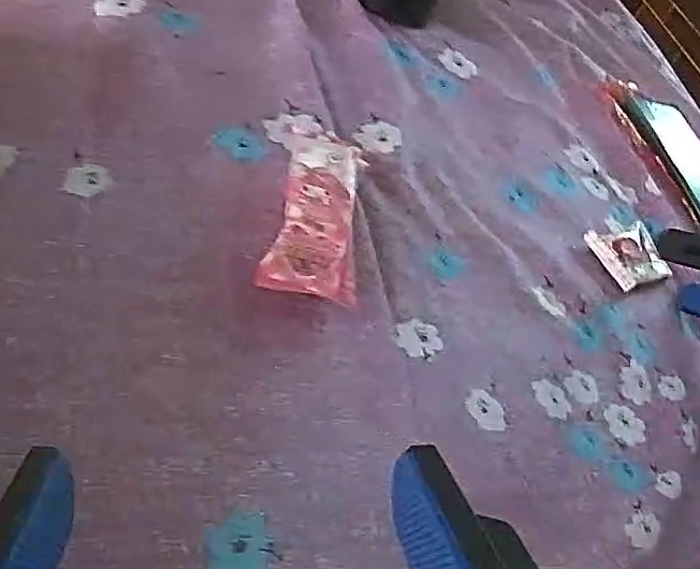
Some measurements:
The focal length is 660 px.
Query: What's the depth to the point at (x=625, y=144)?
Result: I'd say 45.4 cm.
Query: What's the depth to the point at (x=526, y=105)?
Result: I'd say 42.1 cm.
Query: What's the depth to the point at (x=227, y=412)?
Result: I'd say 20.2 cm.
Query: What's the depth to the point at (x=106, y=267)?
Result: I'd say 21.3 cm.
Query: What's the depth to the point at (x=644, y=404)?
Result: I'd say 30.0 cm.
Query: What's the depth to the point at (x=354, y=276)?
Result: I'd say 26.2 cm.
